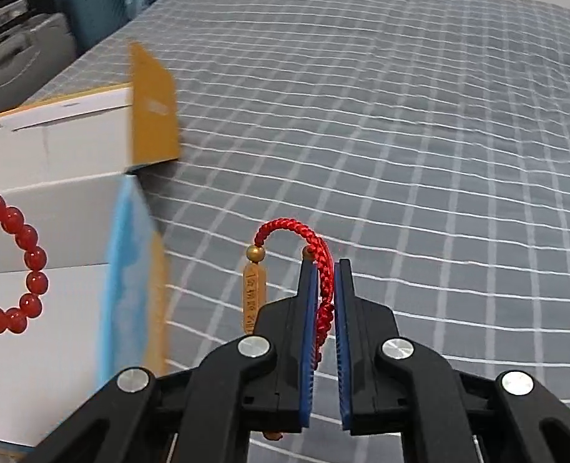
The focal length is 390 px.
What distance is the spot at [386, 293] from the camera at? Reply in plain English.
The depth of the spot at [386, 293] is 35 centimetres.
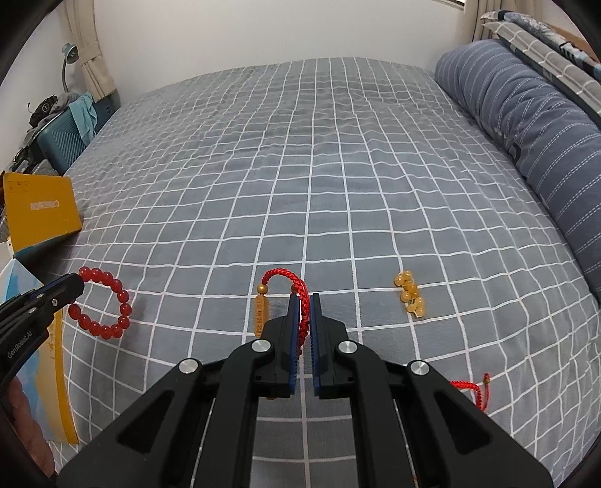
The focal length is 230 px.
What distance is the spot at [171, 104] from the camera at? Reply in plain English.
The depth of the spot at [171, 104] is 62 centimetres.
